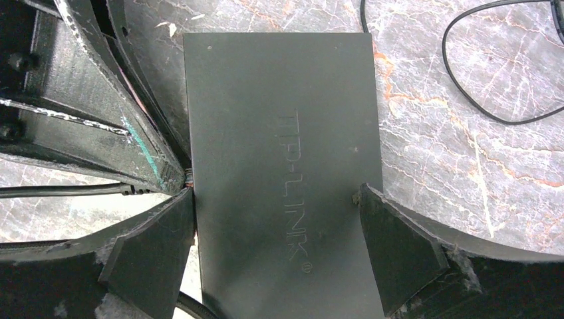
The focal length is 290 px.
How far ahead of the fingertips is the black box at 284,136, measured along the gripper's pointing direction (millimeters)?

22

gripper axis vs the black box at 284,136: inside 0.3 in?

No.

